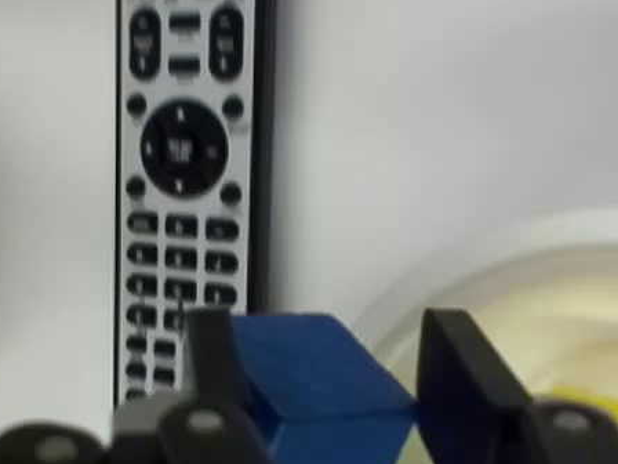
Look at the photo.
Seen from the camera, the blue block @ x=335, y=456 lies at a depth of 16 centimetres.
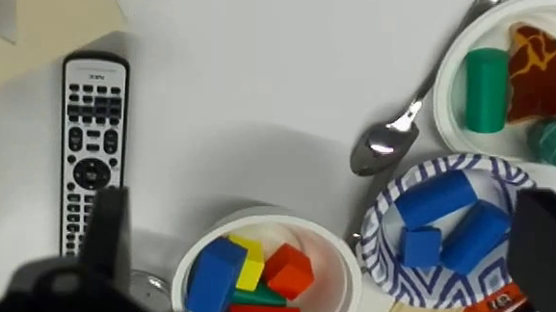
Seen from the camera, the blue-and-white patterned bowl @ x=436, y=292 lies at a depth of 64 centimetres.
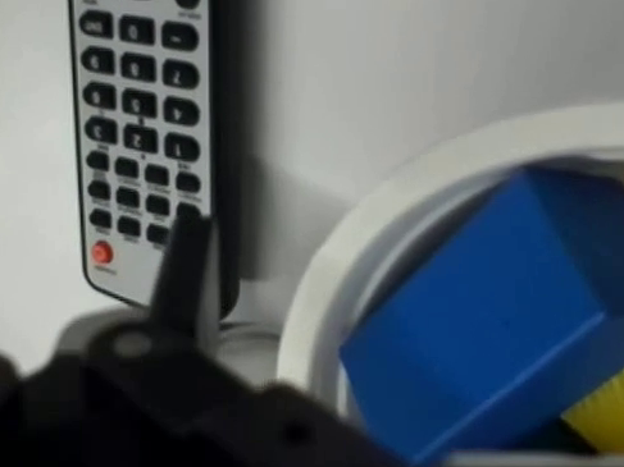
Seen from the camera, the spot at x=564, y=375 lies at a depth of 16 centimetres.
